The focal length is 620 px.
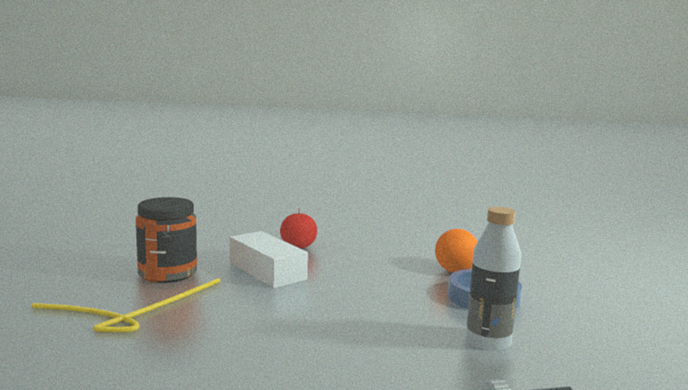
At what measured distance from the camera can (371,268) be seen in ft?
3.092

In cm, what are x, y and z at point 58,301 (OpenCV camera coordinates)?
(-36.1, 13.4, 78.3)

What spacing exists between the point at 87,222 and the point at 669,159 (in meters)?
1.843

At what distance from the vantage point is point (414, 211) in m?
1.283

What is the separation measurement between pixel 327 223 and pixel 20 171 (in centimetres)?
83.4

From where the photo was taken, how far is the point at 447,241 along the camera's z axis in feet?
2.992

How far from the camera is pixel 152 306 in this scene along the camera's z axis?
764 millimetres

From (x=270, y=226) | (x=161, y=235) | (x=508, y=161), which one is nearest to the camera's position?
(x=161, y=235)

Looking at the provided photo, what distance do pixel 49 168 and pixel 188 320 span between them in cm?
101.1

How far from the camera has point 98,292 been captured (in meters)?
0.812

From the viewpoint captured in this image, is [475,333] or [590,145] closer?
[475,333]

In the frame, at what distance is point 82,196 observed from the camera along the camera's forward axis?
1.301 meters

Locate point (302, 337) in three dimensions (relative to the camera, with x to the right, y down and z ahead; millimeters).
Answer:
(-48, 164, 711)

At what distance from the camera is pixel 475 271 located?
696 mm

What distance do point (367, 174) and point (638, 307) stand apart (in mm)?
900

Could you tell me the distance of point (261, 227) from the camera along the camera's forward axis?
1.128 metres

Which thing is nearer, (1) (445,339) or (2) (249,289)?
(1) (445,339)
